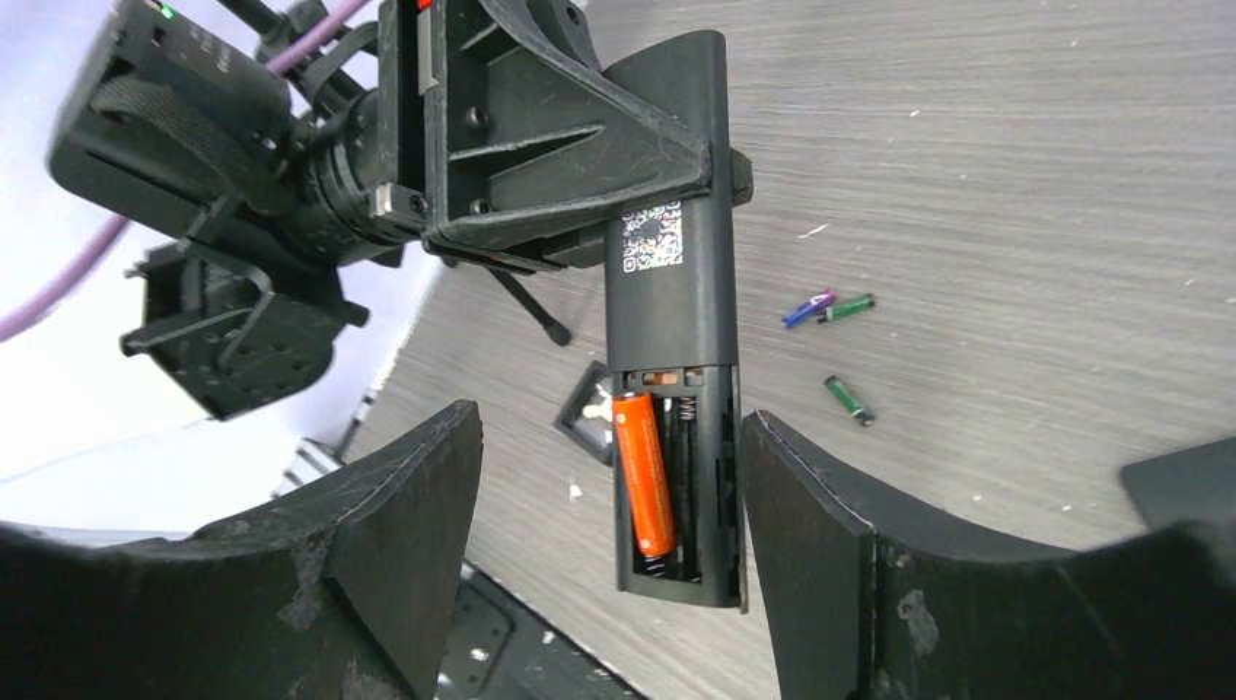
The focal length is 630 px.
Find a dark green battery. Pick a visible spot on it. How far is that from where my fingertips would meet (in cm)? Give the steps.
Where the fingertips would meet: at (608, 423), depth ≈ 14.9 cm
Dark green battery: at (860, 414), depth ≈ 43.2 cm
Forward = object depth − fingertip depth = 43.2 − 14.9 = 28.3 cm
Right of the fingertips ≈ 16.7 cm
Down from the fingertips ≈ 2.6 cm
Total distance = √(forward² + right² + down²) = √(28.3² + 16.7² + 2.6²) = 33.0 cm
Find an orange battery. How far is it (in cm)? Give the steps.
Position in the image: (633, 404)
Edge pixels: (629, 392), (658, 556)
Apparent size = √((658 − 629)² + (556 − 392)²) = 167 px
Actual size ≈ 4.2 cm
Distance from the camera = focal length × actual size ÷ apparent size = 630 × 4.2 ÷ 167 = 15.8 cm
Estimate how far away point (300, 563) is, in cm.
6.6
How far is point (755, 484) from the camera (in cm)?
13.2
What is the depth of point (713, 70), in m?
0.17
